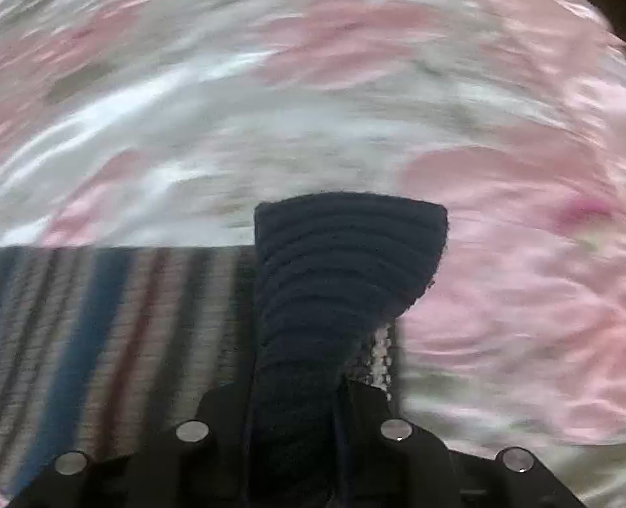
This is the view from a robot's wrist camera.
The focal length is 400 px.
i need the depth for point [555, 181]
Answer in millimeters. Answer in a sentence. The z-distance from the camera to point [555, 181] is 197 mm.
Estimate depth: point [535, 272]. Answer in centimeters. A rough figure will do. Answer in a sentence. The distance between the lens and point [535, 272] is 17 cm.
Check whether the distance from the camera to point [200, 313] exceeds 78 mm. yes
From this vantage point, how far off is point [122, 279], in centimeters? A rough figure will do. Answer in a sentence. In camera coordinates, point [122, 279] has a depth of 20 cm.
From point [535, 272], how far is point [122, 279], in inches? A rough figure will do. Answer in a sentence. The estimated distance from point [122, 279] to point [535, 272] is 8 in.
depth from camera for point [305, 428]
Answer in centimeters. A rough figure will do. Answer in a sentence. Point [305, 428] is at a depth of 8 cm.
